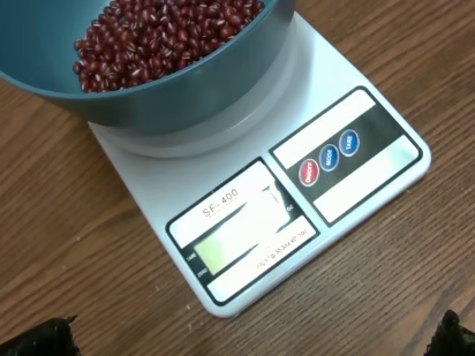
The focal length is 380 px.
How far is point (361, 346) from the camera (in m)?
0.195
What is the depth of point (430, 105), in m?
0.231
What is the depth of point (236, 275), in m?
0.200
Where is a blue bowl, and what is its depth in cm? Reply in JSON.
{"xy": [22, 32], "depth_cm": 19.8}
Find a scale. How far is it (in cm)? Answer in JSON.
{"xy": [253, 186], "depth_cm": 21.0}
